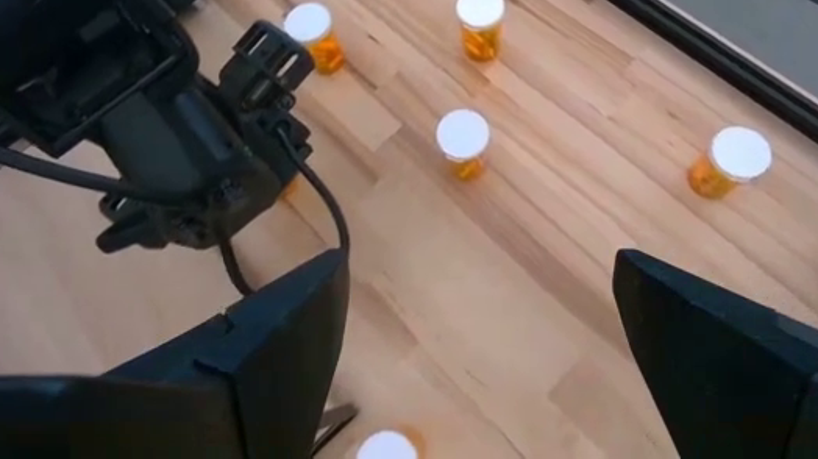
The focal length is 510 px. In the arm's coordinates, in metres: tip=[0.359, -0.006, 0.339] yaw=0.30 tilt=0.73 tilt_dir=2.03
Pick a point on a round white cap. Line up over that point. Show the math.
Round white cap: at (462, 130)
Where the gripper would land: (511, 346)
Gap right in the picture ≈ -0.032 m
Gap up in the picture ≈ 0.174 m
Picture right, in the arm's axes = (cos(yaw), sin(yaw)) = (cos(0.30), sin(0.30)) = (0.955, 0.296)
Picture up, in the arm's axes = (-sin(yaw), cos(yaw)) = (-0.296, 0.955)
Move = gap right × picture right + gap up × picture up = -0.032 × (0.955, 0.296) + 0.174 × (-0.296, 0.955) = (-0.082, 0.157) m
New position = tip + move = (0.359, -0.006) + (-0.082, 0.157) = (0.277, 0.151) m
Length of the move = √((-0.082)² + 0.157²) = 0.177 m
Lined up before the move (within 0.02 m)? 0.177 ≥ 0.02, so no
